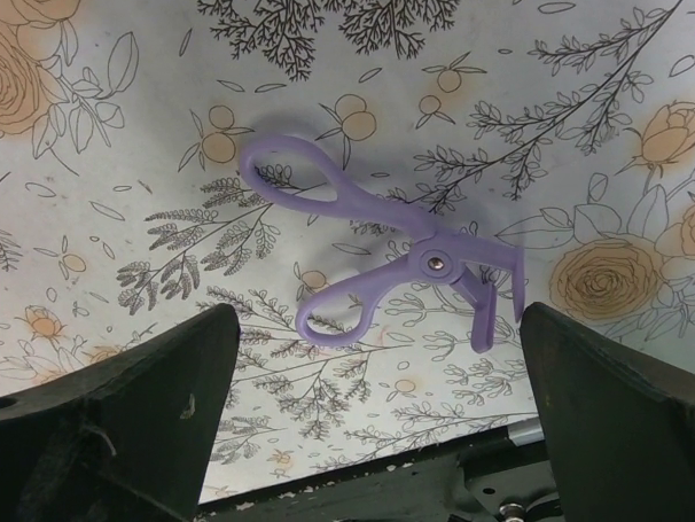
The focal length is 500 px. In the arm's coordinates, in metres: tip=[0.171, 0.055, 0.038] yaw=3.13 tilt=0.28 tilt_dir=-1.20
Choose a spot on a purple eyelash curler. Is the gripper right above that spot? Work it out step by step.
Purple eyelash curler: pixel (437, 262)
Where the gripper would land: (388, 261)
Offset right in the image ~ 0.017 m
Offset up in the image ~ 0.002 m
Image right, in the arm's axes = (cos(yaw), sin(yaw)) = (cos(3.13), sin(3.13)) = (-1.000, 0.012)
Image up, in the arm's axes = (-sin(yaw), cos(yaw)) = (-0.012, -1.000)
Move = offset right * image right + offset up * image up = 0.017 * (-1.000, 0.012) + 0.002 * (-0.012, -1.000) = (-0.017, -0.002) m
Goal = tip + move = (0.171, 0.055) + (-0.017, -0.002) = (0.154, 0.053) m
Distance to move = sqrt((-0.017)**2 + (-0.002)**2) = 0.017 m
Lined up (within 0.02 m)? 0.017 < 0.02, so yes
